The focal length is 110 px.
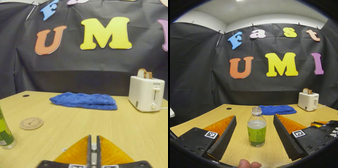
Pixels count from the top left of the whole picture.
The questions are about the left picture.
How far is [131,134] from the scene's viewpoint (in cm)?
24.4

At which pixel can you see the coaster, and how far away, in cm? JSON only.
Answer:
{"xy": [31, 123], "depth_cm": 30.5}

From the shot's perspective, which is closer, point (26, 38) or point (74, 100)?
point (74, 100)

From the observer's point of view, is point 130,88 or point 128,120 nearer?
point 128,120

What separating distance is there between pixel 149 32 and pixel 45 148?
849 millimetres

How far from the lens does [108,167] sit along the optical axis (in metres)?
0.056

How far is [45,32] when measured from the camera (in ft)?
2.668

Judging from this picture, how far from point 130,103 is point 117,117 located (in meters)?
0.216

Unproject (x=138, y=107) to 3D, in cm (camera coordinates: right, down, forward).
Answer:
(25.1, 12.0, 41.5)

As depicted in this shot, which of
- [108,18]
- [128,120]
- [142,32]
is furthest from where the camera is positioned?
[108,18]

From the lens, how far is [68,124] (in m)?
0.321

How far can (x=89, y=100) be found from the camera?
519mm

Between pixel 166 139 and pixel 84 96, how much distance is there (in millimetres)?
493

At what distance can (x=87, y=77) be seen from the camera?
0.705 m

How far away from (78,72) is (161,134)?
2.093ft

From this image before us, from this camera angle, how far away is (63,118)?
37.2 centimetres

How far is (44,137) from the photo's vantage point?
236 millimetres

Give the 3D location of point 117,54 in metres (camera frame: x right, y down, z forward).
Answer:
(0.214, -0.225, 0.620)
